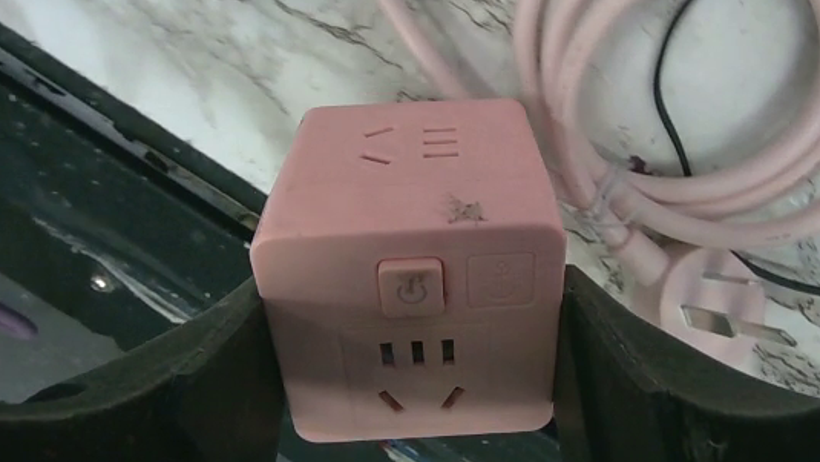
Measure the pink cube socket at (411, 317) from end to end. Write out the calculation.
Actual size ~ 7.8 cm
Edges: (400, 105), (418, 436)
Size in pixels = sqrt((418 - 400)**2 + (436 - 105)**2) = 331 px
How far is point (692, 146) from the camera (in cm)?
17.3
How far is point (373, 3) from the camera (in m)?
0.18
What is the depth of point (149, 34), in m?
0.22
